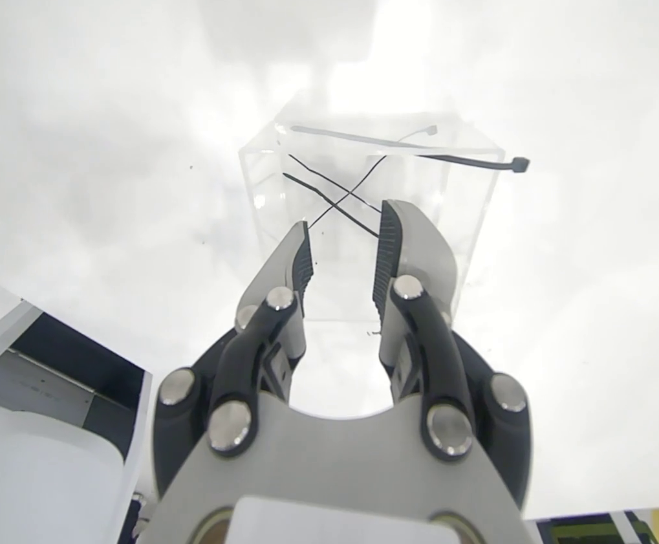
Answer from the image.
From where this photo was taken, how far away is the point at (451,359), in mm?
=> 73
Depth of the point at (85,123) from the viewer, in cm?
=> 13.6
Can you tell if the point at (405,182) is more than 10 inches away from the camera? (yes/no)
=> no
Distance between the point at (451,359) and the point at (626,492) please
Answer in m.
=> 0.540
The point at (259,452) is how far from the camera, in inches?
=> 2.4
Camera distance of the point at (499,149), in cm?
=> 12.7
